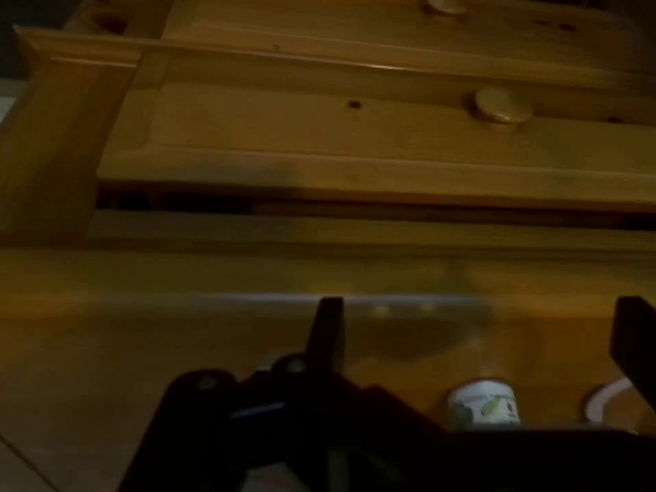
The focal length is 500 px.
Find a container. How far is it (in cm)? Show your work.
Pixel: (483, 405)
Endpoints: (447, 406), (516, 401)
Span in pixels = √((516 − 447)² + (406 − 401)²) = 69 px
True span ≈ 4.2 cm
Distance = focal length × true span ÷ span in pixels = 500 × 4.2 ÷ 69 = 30.4 cm
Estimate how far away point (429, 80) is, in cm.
43.1
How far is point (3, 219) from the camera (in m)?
0.291
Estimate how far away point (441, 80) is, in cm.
43.4
